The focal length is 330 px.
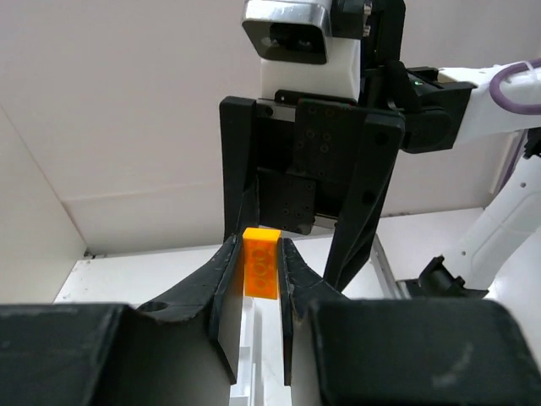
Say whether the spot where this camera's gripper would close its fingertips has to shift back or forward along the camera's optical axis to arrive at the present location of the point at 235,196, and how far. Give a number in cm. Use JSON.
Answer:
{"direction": "forward", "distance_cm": 5.0}

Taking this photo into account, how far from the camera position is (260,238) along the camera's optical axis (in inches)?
5.35

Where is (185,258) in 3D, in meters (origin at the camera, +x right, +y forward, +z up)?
(-0.207, 0.781, -0.120)

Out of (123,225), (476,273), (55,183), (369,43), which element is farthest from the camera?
(123,225)

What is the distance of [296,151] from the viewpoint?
204 millimetres

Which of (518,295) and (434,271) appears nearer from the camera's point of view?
(434,271)

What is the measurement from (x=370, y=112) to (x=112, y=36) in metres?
0.57

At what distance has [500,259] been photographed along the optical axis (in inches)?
17.92

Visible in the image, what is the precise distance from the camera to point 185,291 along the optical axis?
0.09 metres

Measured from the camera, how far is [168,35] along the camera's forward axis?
574 mm

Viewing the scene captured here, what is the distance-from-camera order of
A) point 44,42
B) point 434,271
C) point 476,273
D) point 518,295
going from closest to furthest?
point 476,273, point 434,271, point 44,42, point 518,295

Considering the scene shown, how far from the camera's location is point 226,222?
203 millimetres

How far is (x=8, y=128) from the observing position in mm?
638

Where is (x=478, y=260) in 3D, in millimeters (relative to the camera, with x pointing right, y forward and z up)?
(290, 464, -74)

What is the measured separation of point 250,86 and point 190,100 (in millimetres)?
120

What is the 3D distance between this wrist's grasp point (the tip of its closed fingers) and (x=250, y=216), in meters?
0.07

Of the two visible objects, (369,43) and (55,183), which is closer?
(369,43)

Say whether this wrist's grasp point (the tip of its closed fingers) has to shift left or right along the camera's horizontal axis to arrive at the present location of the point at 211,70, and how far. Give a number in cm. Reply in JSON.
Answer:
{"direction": "left", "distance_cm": 10.8}

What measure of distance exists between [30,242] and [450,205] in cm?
94.0

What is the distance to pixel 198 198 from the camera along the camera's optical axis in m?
0.78

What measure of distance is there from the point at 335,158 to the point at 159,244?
2.457 ft

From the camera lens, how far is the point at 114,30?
56.7 centimetres

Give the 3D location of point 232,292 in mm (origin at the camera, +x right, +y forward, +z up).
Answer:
(-11, 85, -22)

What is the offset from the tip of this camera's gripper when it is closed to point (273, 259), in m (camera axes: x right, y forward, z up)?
(0.006, -0.038, -0.001)

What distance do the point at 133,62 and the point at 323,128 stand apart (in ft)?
1.78

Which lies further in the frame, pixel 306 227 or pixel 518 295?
pixel 518 295
